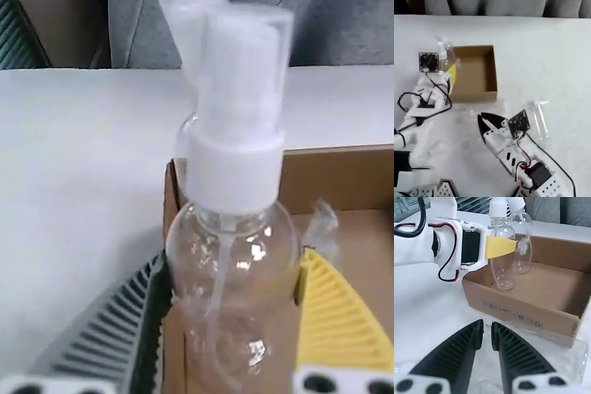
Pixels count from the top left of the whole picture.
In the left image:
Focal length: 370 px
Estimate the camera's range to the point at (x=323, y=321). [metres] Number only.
0.096
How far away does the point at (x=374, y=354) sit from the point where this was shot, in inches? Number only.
3.3
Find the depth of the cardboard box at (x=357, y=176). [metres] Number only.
0.218
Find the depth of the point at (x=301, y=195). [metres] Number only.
0.231
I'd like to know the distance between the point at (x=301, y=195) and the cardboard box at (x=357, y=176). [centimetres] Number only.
3.4
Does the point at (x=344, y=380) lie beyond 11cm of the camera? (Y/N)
N.
